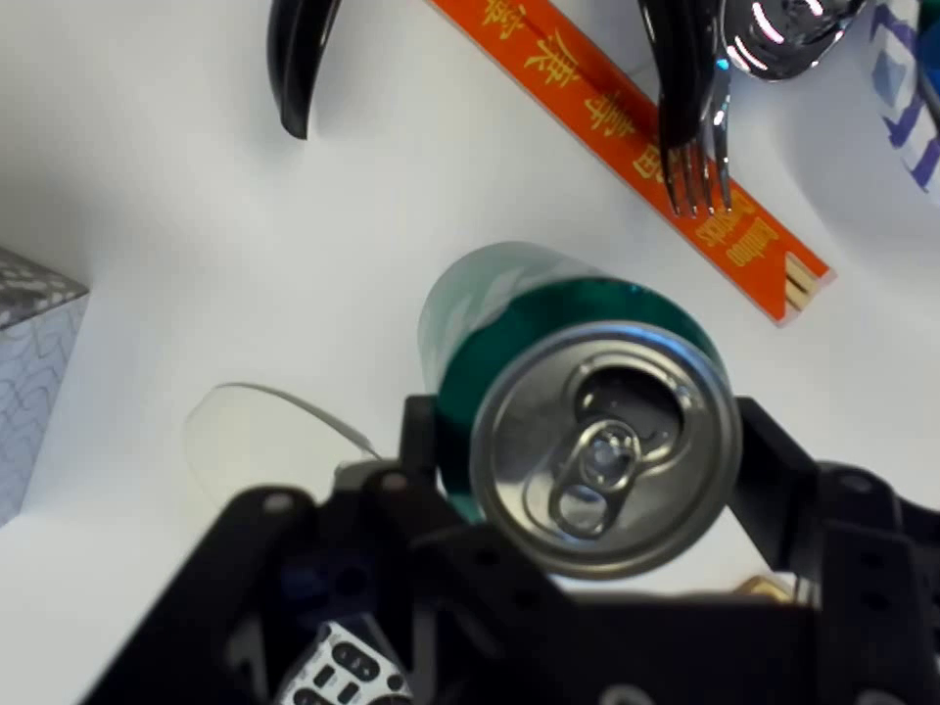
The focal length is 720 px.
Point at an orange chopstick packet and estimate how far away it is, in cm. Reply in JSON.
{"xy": [593, 117], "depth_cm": 27.0}
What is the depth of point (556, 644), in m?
0.077
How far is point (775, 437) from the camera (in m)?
0.140
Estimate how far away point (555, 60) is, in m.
0.267
